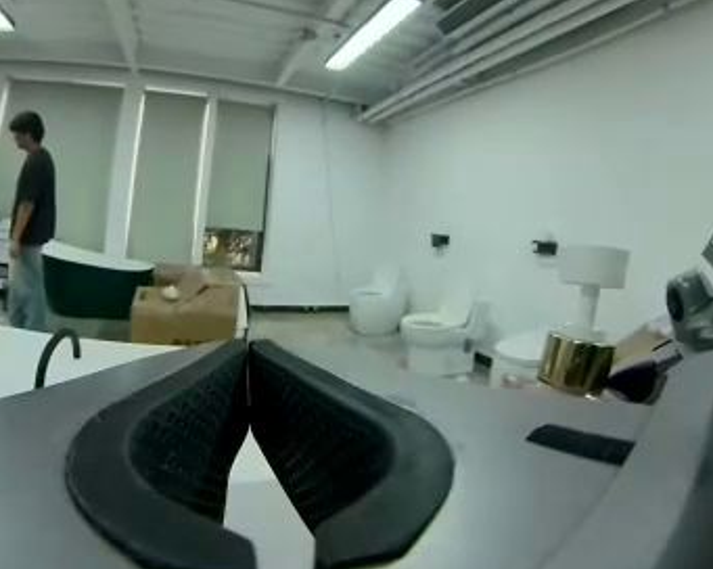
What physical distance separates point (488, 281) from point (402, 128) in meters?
2.047

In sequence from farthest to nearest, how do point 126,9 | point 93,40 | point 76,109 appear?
point 76,109 > point 93,40 > point 126,9

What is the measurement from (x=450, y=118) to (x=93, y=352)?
3.511 meters

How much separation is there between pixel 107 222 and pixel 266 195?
1.829 metres

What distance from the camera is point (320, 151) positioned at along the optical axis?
357.4 cm

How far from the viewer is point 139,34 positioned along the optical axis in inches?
71.04

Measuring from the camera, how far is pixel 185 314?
1902 mm

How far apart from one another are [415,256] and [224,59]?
3.003 meters

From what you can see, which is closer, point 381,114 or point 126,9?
point 126,9

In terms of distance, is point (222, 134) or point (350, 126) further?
point (350, 126)

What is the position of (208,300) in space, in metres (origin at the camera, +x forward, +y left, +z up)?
(1.978, 0.956, -0.142)

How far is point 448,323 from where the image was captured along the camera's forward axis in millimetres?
2715

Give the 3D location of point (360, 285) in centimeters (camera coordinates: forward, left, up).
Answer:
(415.6, -5.3, -1.4)

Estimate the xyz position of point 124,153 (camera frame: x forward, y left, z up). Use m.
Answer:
(2.472, 2.369, 1.280)

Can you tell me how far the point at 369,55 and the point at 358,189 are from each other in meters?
1.612

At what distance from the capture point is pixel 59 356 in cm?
85.3

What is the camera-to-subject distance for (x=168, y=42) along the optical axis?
6.716 feet

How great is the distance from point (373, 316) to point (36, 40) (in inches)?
181.60

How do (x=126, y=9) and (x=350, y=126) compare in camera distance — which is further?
(x=350, y=126)

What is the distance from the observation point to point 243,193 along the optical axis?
10.842 ft

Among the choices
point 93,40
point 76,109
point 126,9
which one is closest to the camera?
point 126,9

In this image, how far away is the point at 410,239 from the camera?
12.144 feet

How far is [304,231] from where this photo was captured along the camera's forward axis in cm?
368.1
